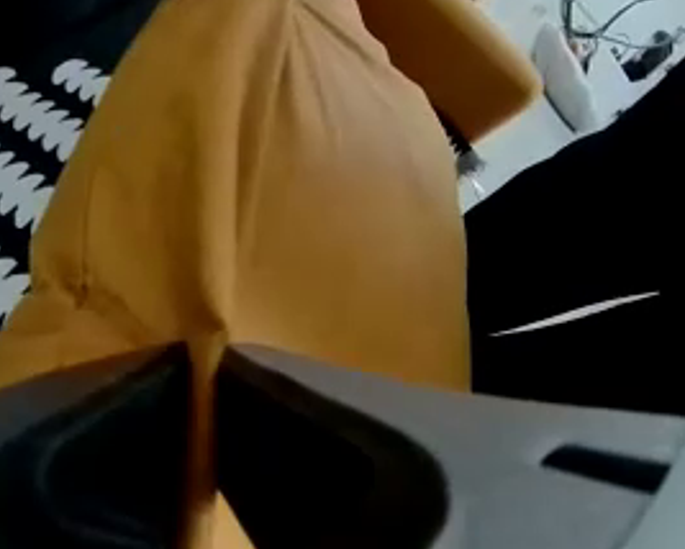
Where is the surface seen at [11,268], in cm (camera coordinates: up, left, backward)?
(-0.9, 22.2, -20.6)

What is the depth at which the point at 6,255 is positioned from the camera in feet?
0.67

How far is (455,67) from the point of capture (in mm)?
587

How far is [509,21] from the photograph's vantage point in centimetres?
284.4

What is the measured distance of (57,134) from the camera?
245mm

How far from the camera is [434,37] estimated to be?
557mm

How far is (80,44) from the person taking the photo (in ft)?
0.91

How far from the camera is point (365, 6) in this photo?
534 mm

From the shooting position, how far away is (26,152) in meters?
0.23

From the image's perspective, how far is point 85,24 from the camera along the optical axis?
286 millimetres
